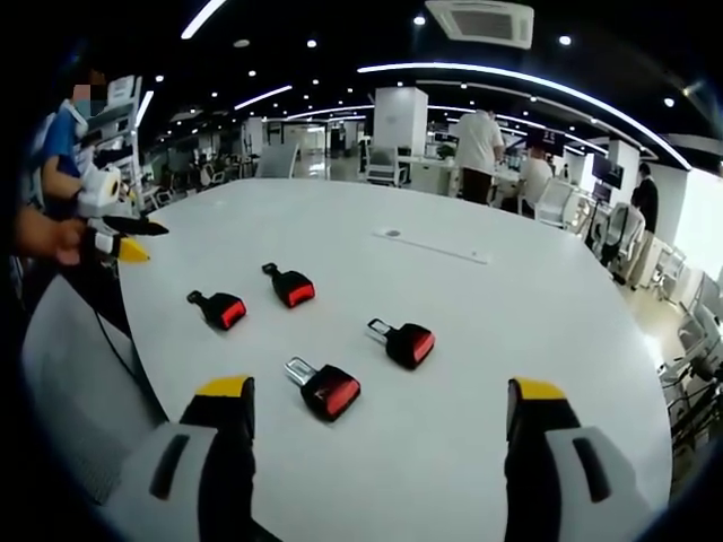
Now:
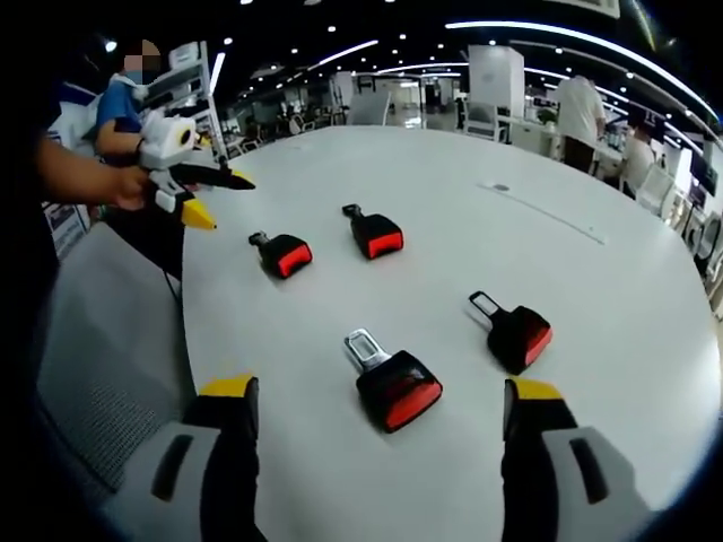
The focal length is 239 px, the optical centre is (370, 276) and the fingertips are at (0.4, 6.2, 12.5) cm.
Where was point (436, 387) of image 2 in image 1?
[354, 382]
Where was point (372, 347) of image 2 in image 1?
[305, 367]
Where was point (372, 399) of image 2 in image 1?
[312, 397]
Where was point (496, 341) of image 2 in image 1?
[392, 350]
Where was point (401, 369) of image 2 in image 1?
[328, 374]
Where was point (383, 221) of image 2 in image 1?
[297, 276]
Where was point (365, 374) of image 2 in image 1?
[305, 384]
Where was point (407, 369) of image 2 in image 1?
[332, 374]
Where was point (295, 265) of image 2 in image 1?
[234, 318]
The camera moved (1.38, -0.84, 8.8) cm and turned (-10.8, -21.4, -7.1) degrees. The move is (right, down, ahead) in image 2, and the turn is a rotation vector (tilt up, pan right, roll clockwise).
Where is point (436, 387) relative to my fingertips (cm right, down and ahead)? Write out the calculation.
Match in image 1: (354, 382)
Lens distortion: small
With the camera's turn undone = (354, 382) rotated by (10.8, 21.4, 7.1) degrees = (434, 337)
Parallax in y = 337 - 387 = -50 px
Pixels from centre = 337 - 276 = 61 px
Depth = (focal length × move down - pixels from centre × move ahead) / parallax = (239 × (-0.84) - 61 × 8.8) / (-50) = (-200.76 - 536.8) / (-50) = -737.56 / (-50) = 14.8 cm
Right of the camera ≈ 4.6 cm
Down from the camera ≈ 7.7 cm
From the fingertips = (right, down, depth) - fingertips = (4.6, 7.7, 14.8) - (0.4, 6.2, 12.5) = (4.2, 1.5, 2.3) cm
Between the fingers? no
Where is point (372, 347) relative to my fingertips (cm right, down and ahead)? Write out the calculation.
Match in image 1: (305, 367)
Lens distortion: too large to triangulate
Estimated depth ≈ 20.1 cm
Right of the camera ≈ 0.2 cm
Down from the camera ≈ 6.2 cm
From the fingertips = (right, down, depth) - fingertips = (0.2, 6.2, 20.1) - (0.4, 6.2, 12.5) = (-0.2, 0.0, 7.6) cm
Between the fingers? no
